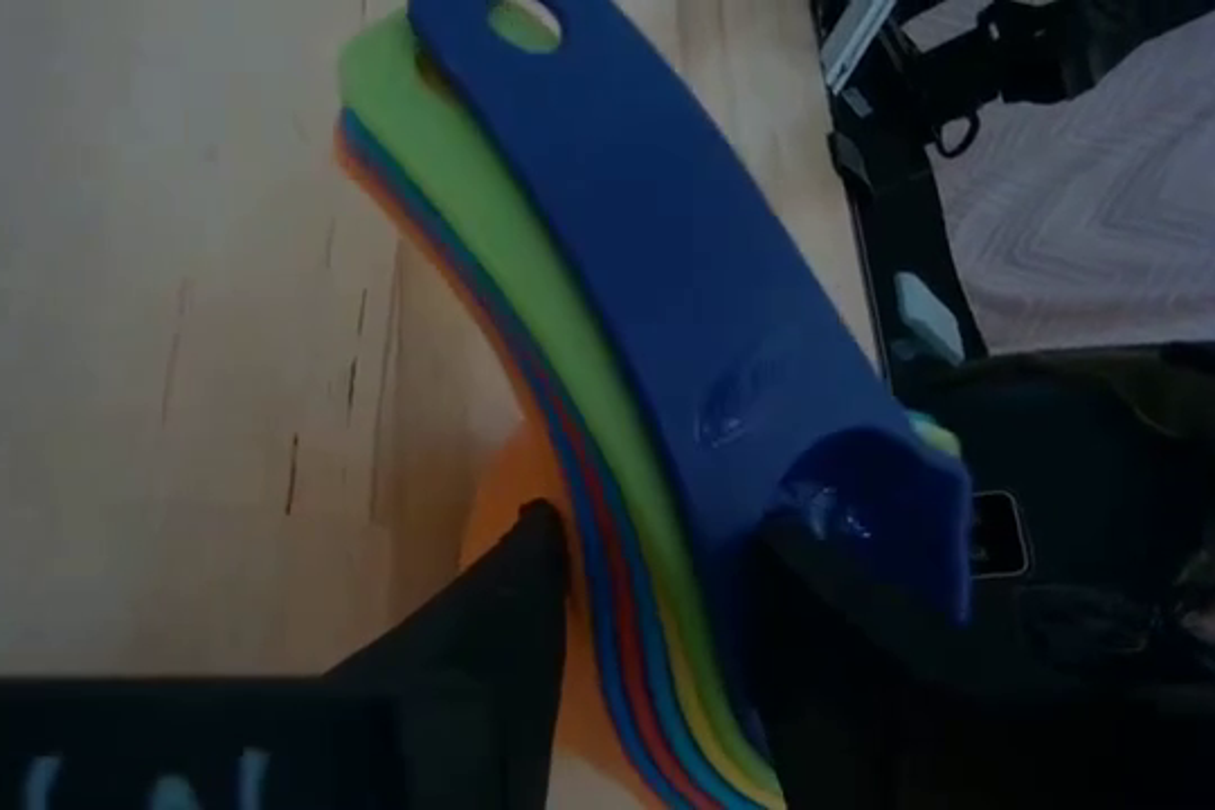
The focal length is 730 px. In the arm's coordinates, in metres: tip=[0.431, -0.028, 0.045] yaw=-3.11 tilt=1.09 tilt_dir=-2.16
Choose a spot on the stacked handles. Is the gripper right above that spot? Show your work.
Stacked handles: at (631, 608)
Going straight down, the gripper lands at: (657, 539)
Offset right in the picture ≈ -0.012 m
Offset up in the picture ≈ -0.013 m
Picture right, in the arm's axes = (cos(yaw), sin(yaw)) = (cos(-3.11), sin(-3.11)) = (-1.000, -0.032)
Picture up, in the arm's axes = (-sin(yaw), cos(yaw)) = (0.032, -1.000)
Move = offset right * picture right + offset up * picture up = -0.012 * (-1.000, -0.032) + (-0.013) * (0.032, -1.000) = (0.012, 0.013) m
Target = tip + move = (0.431, -0.028) + (0.012, 0.013) = (0.443, -0.015) m
Distance to move = sqrt(0.012^2 + 0.013^2) = 0.018 m
Lined up (within 0.02 m)? 0.018 < 0.02, so yes
